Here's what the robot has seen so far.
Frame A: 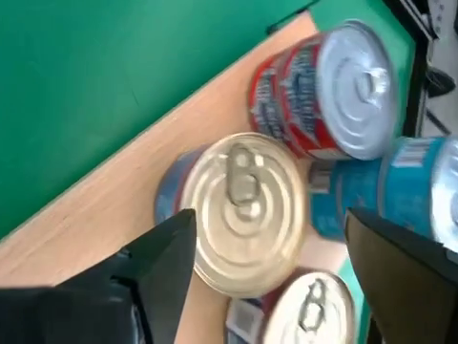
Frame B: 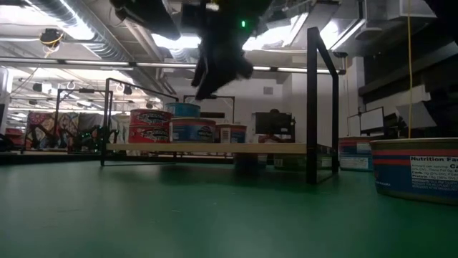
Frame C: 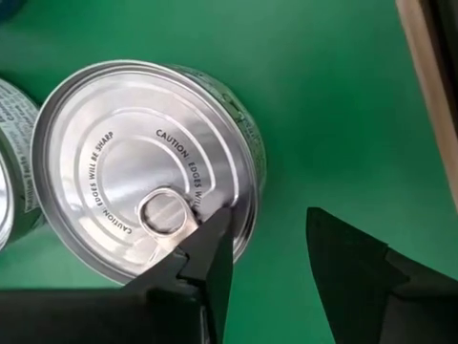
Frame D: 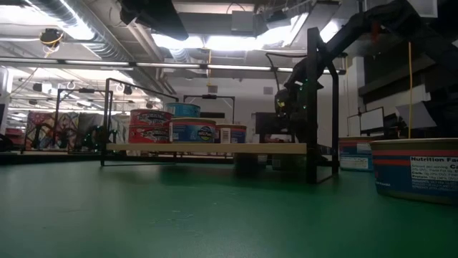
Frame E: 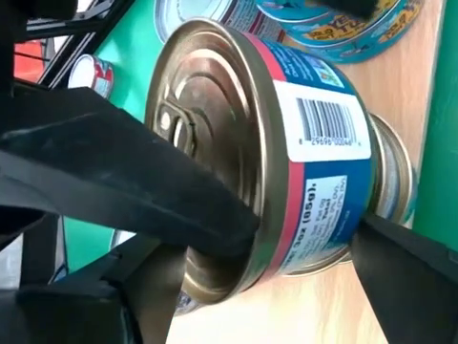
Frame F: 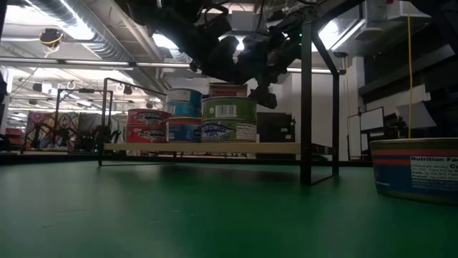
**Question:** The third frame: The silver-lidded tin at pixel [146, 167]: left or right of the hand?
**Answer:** Left.

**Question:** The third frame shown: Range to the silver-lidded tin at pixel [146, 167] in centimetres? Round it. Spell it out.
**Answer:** Eleven centimetres.

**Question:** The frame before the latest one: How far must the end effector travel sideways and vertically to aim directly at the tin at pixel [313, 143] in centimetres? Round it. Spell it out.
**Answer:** Right one centimetre and up three centimetres.

